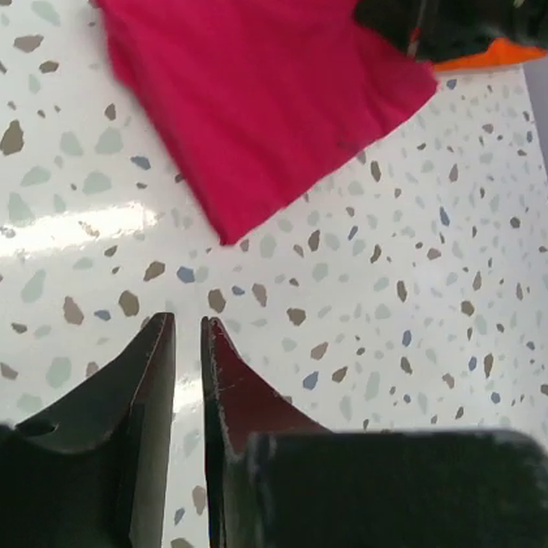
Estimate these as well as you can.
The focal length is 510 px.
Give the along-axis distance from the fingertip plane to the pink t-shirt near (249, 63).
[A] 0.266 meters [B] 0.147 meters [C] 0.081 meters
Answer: [A] 0.266 meters
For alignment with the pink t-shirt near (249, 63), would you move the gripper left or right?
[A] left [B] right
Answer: [B] right
